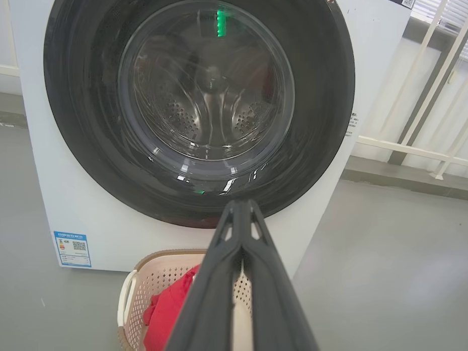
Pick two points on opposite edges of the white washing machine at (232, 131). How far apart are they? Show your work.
True span ≈ 60.5 cm
Opposite edges: (29, 131), (358, 131)
Span in the image = 358 − 29 = 329 px
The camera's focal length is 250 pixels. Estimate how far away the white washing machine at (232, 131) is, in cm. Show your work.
Depth = focal length × true span ÷ span in the image = 250 × 60.5 ÷ 329 = 46.0 cm
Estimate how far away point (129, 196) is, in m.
0.464
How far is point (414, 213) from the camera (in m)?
1.326
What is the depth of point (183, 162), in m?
0.515
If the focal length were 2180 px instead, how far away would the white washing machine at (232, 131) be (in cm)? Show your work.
Depth = focal length × true span ÷ span in the image = 2180 × 60.5 ÷ 329 = 400.9 cm
